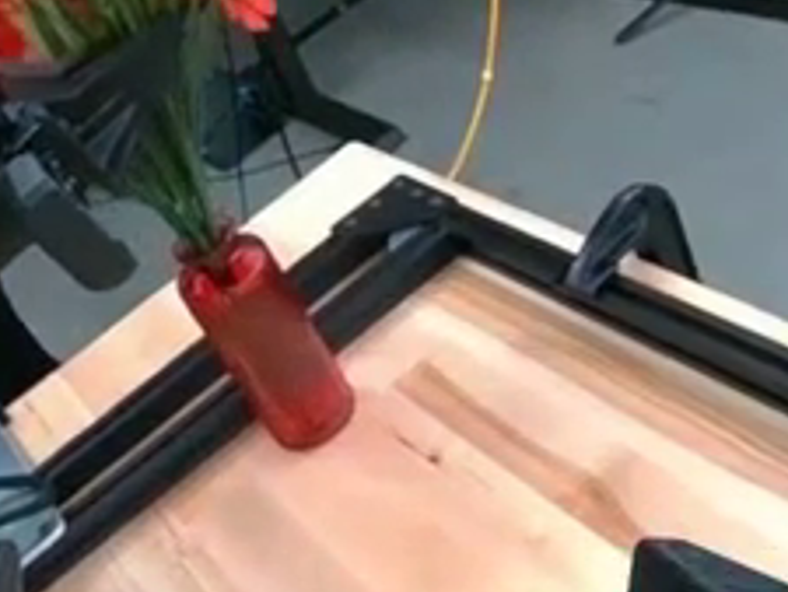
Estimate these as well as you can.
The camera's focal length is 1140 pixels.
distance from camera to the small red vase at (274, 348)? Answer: 55.1 cm.
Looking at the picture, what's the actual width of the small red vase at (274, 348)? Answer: 5.0 cm.
